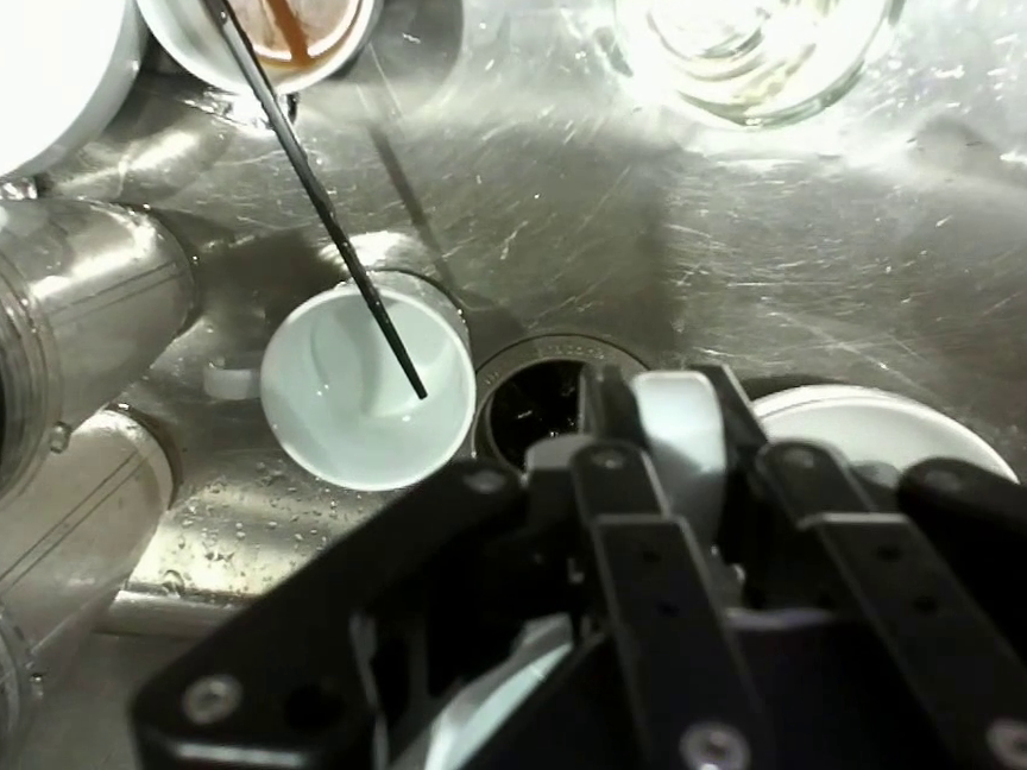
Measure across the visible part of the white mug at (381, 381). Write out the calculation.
Physical size ≈ 8.9 cm
Edge pixels: (269, 421), (470, 351)
Apparent size = √((470 − 269)² + (421 − 351)²) = 213 px
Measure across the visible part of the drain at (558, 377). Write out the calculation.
Physical size ≈ 8.1 cm
Edge pixels: (476, 434), (608, 343)
Apparent size = √((608 − 476)² + (434 − 343)²) = 160 px
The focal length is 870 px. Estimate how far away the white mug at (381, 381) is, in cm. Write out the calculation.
Distance = focal length × physical size ÷ apparent size = 870 × 8.9 ÷ 213 = 36.4 cm
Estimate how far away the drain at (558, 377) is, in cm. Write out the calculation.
Distance = focal length × physical size ÷ apparent size = 870 × 8.1 ÷ 160 = 44.0 cm
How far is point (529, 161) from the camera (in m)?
0.397
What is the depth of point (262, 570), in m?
0.459
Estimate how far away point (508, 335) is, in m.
0.424
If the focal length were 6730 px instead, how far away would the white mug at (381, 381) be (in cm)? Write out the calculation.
Distance = focal length × physical size ÷ apparent size = 6730 × 8.9 ÷ 213 = 281.2 cm
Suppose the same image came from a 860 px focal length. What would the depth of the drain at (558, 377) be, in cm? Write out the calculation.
Distance = focal length × physical size ÷ apparent size = 860 × 8.1 ÷ 160 = 43.5 cm
